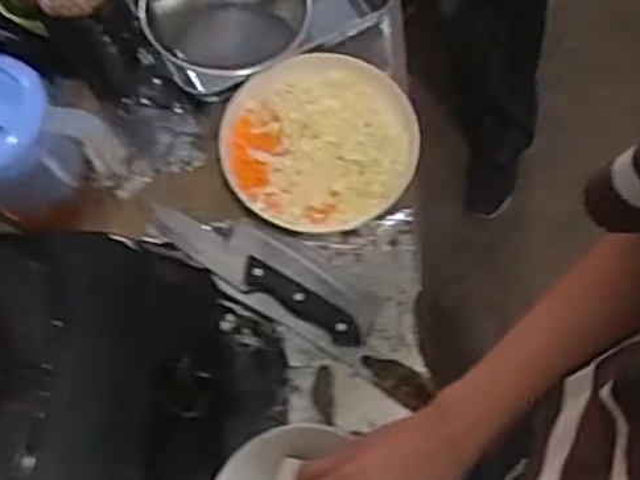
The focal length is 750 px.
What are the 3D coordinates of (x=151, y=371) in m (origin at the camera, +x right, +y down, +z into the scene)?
(-0.148, 0.116, 0.667)

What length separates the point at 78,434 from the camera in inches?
25.13

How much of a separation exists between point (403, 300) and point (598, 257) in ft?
0.799

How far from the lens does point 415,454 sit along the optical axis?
0.528 m

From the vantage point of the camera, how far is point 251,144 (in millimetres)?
737

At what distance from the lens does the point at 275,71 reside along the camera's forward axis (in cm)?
75.7

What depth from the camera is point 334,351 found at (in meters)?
0.697

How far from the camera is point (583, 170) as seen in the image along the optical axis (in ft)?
5.830

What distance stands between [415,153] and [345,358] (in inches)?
8.62

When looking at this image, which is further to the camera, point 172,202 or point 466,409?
point 172,202

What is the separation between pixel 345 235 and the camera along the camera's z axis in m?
0.731

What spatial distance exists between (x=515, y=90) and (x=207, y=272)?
4.143ft

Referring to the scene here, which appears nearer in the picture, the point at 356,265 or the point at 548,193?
the point at 356,265

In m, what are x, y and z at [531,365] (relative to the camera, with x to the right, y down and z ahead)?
(0.150, 0.090, 0.525)

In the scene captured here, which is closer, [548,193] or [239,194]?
[239,194]

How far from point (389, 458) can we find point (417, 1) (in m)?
1.134

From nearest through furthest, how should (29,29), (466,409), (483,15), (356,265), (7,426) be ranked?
(466,409)
(7,426)
(356,265)
(29,29)
(483,15)

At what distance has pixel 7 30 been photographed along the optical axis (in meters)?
0.837

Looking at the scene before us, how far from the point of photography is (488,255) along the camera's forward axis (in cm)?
170.0

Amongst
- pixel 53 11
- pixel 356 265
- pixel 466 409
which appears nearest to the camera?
pixel 466 409

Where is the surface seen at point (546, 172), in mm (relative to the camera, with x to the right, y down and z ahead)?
(542, -163, 1759)

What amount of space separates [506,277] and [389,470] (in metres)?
1.261

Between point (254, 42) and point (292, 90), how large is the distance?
0.094 m
